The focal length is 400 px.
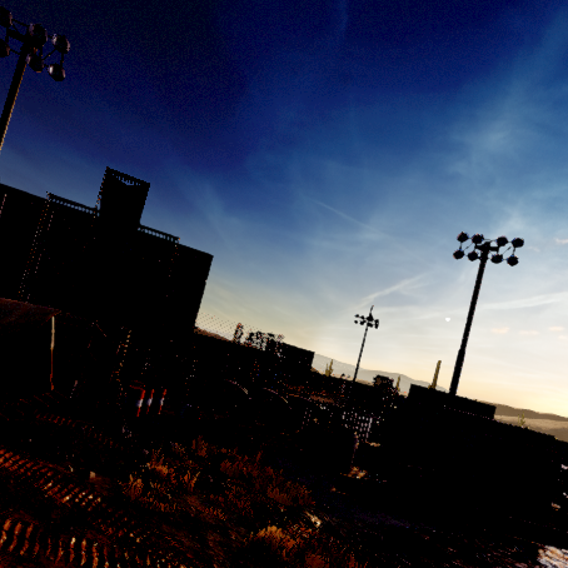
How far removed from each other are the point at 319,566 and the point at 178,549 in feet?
7.25

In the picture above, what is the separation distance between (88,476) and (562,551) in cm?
1236

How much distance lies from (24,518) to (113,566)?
62.0 inches

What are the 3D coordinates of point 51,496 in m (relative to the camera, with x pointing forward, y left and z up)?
(5.46, 3.59, -3.28)

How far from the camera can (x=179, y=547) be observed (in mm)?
5355

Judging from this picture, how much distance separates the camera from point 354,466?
1419cm

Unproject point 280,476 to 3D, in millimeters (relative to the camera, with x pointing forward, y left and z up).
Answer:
(9519, 132, -4831)

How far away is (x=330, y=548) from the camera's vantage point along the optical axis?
22.4ft

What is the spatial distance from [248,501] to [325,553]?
2025mm

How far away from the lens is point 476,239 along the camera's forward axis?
69.8 feet

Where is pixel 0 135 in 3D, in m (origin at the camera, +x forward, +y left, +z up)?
(12.67, 9.29, 4.74)

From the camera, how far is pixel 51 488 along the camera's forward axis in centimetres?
567

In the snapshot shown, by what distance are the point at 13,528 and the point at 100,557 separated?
123 centimetres

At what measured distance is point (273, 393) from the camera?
15.4 m

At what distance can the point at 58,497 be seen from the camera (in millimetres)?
5531

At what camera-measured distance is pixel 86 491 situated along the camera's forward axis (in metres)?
5.99

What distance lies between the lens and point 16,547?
4.24m
